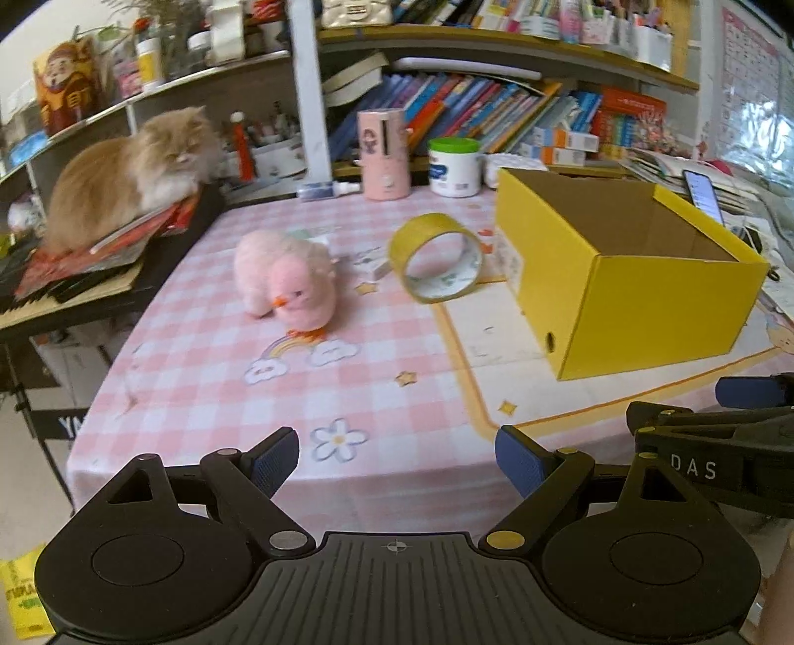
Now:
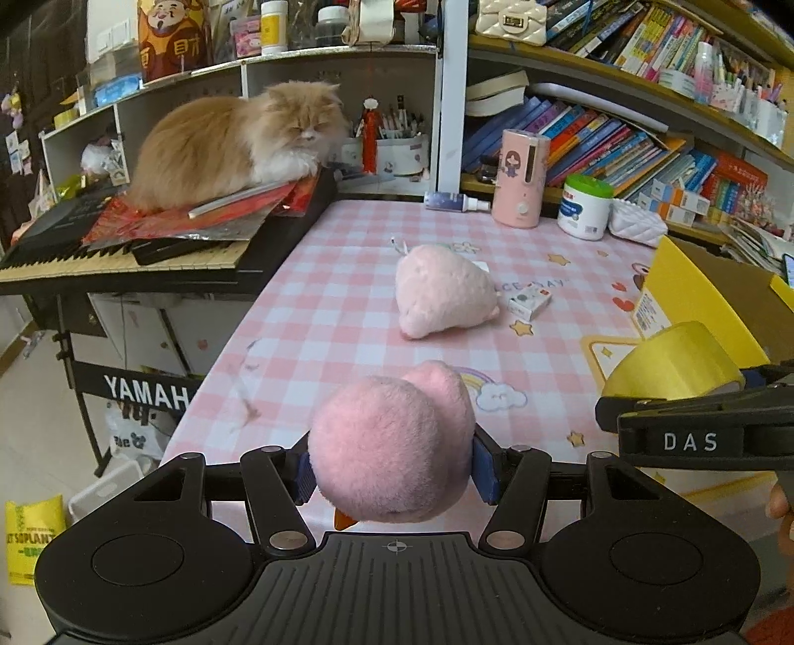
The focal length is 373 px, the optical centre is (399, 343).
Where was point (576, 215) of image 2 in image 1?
[443, 176]
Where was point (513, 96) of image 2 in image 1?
[370, 78]
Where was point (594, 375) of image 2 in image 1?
[436, 317]
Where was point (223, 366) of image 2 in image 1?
[115, 371]
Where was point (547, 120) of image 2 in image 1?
[411, 93]
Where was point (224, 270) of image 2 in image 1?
[123, 293]
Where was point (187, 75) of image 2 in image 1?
[83, 123]
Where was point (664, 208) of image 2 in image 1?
[548, 152]
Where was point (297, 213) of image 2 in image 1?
[180, 229]
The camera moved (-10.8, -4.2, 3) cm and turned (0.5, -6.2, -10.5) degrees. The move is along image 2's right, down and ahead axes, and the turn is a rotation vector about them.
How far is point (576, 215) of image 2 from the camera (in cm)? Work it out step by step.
Same point in image 1: (443, 176)
Lens distortion: too large to triangulate
Depth ≈ 55.1 cm
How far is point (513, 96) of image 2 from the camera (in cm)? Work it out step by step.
Same point in image 1: (370, 78)
Lens distortion: too large to triangulate
Depth ≈ 54.6 cm
